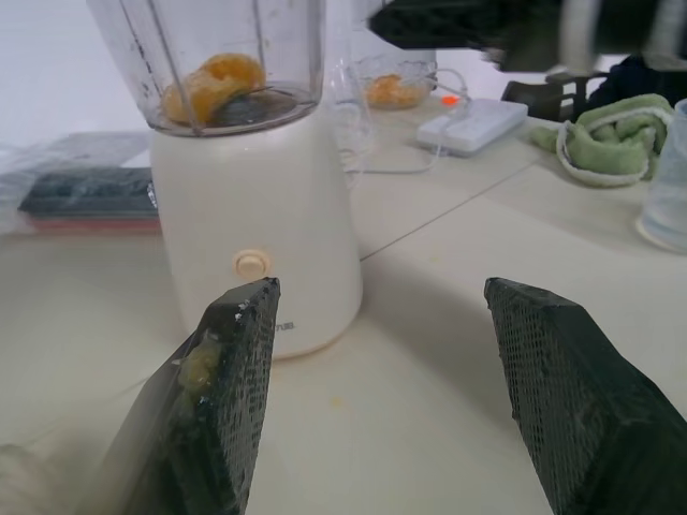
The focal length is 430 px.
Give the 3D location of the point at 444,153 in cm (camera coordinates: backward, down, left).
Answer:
(-55.9, -14.2, -13.7)

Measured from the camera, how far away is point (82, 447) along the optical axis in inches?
9.46

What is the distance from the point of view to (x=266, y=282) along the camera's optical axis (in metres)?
0.097

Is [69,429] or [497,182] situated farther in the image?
[497,182]

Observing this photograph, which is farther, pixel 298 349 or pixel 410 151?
pixel 410 151

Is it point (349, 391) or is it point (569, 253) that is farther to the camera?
point (569, 253)

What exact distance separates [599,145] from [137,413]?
0.538m

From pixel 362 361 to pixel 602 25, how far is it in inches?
8.65

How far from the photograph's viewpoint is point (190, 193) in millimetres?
239

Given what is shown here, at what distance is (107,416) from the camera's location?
0.258m

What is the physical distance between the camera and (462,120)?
1.940 feet

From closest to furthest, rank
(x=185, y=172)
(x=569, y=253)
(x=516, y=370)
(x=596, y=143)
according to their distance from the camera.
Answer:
(x=516, y=370) < (x=185, y=172) < (x=569, y=253) < (x=596, y=143)

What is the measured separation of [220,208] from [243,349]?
182 millimetres

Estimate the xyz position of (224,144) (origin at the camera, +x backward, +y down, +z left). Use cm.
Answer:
(-22.4, -6.2, 6.2)

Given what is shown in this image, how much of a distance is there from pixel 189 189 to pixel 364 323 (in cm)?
15.4

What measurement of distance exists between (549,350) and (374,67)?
2.446 ft

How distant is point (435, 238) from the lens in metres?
0.402

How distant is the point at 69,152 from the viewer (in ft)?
1.657

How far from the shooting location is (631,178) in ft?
1.466

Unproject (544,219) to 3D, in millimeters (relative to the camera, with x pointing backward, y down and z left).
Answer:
(-419, -41, -203)

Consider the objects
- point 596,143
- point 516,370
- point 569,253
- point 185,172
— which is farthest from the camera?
point 596,143

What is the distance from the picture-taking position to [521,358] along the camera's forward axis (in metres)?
0.084

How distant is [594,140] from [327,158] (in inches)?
16.27
